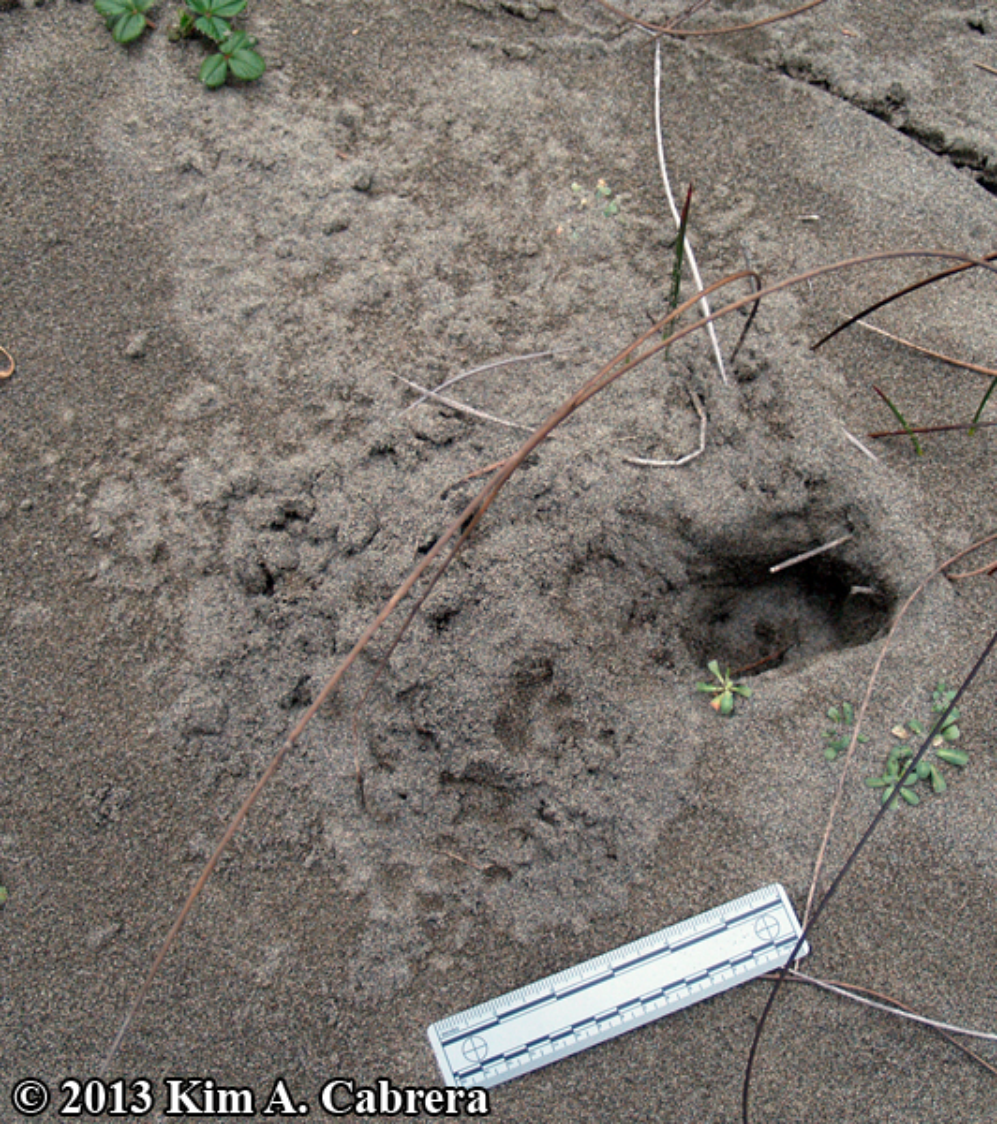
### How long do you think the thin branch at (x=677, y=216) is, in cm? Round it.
17 centimetres

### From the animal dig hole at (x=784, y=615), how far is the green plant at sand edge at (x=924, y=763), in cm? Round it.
9 centimetres

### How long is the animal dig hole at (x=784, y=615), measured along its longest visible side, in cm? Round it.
9 centimetres

